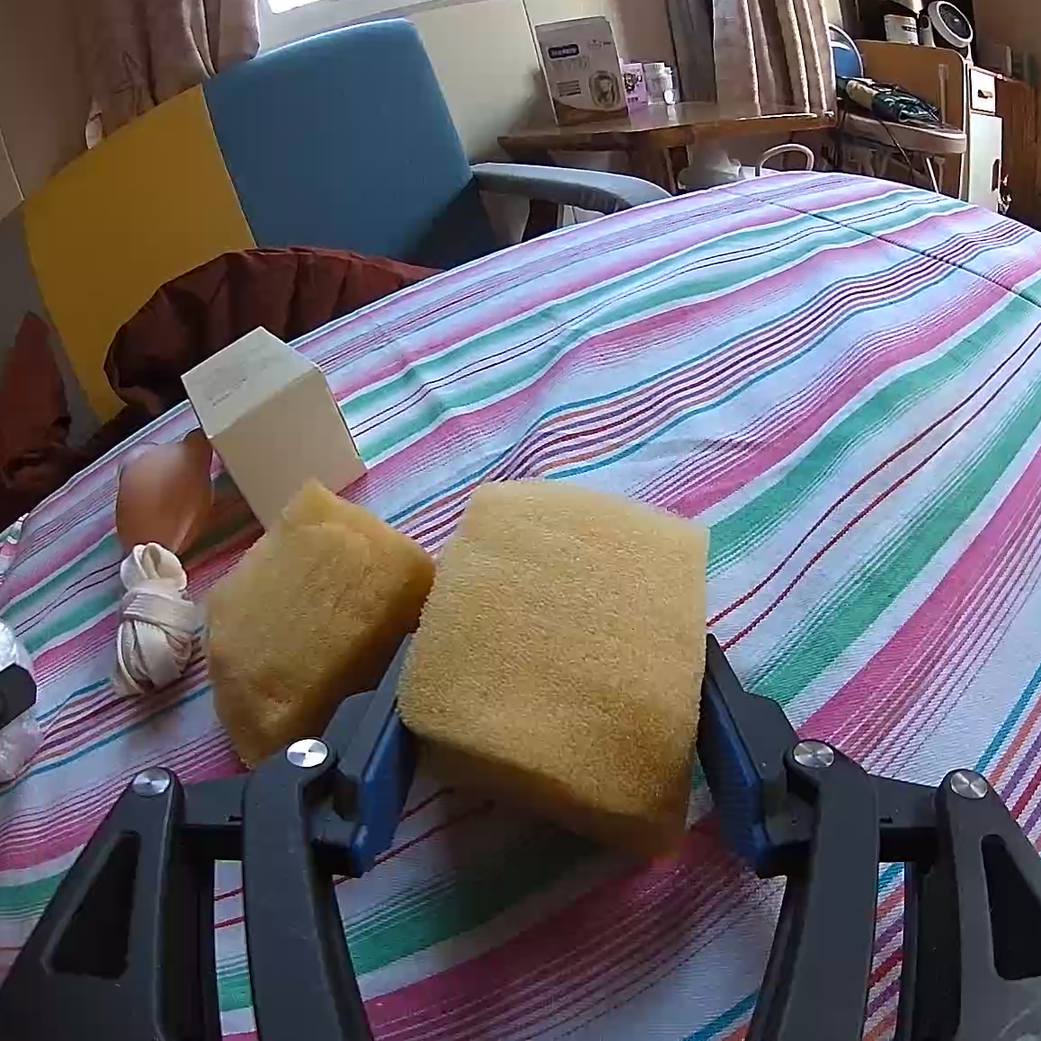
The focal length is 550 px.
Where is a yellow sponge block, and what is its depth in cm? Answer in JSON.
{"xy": [549, 686], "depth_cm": 9.1}
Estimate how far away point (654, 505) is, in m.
0.169
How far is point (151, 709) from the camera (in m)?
0.140
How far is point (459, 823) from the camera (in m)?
0.106
